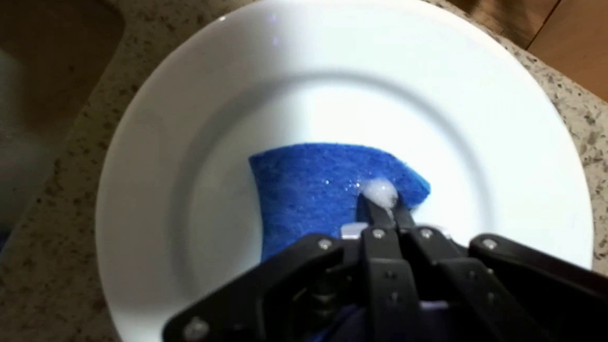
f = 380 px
> Let me check the distance from the blue cloth at (306, 195) to the spot at pixel (329, 89).
5.0 centimeters
> What's the distance from my viewpoint to the blue cloth at (306, 195)?
17.3 centimeters
> how far is it the spot at pixel (110, 172) to the spot at pixel (178, 63)
5.7 centimeters
> Measure the spot at pixel (25, 39) to the spot at pixel (302, 171), straight line.
34.1 centimeters
> Report the depth value at the spot at pixel (25, 39).
36.1 centimeters
